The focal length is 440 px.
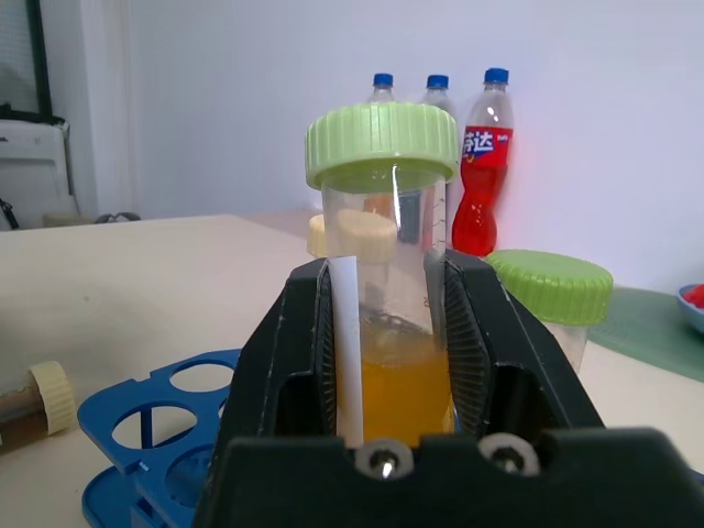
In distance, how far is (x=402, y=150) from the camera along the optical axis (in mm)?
78

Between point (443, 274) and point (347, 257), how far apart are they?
2.2cm

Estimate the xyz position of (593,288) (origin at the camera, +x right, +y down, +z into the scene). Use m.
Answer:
(0.059, 0.006, 0.104)

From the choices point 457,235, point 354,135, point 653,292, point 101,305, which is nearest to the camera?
point 354,135

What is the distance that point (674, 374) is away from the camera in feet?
1.066

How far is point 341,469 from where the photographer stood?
0.177 ft

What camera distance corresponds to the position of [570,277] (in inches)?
4.13

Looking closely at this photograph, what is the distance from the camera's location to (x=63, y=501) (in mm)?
172

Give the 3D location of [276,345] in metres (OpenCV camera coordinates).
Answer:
(-0.011, 0.013, 0.069)

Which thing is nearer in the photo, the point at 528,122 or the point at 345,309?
the point at 345,309

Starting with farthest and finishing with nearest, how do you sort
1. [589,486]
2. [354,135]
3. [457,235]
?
[457,235], [354,135], [589,486]

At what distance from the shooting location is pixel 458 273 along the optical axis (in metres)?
0.088

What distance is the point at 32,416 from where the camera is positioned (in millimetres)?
198

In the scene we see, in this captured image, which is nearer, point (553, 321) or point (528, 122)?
point (553, 321)

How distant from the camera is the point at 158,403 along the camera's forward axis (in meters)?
0.166

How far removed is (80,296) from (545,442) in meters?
0.407

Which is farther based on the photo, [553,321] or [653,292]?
[653,292]

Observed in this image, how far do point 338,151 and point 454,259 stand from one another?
0.035 m

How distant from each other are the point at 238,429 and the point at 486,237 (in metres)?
0.584

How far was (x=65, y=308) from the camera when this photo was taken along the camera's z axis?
0.346 metres

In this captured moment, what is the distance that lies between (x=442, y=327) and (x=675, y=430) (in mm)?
255

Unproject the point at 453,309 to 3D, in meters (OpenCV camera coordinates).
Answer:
(0.021, 0.009, 0.087)

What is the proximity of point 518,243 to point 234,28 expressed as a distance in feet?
2.419
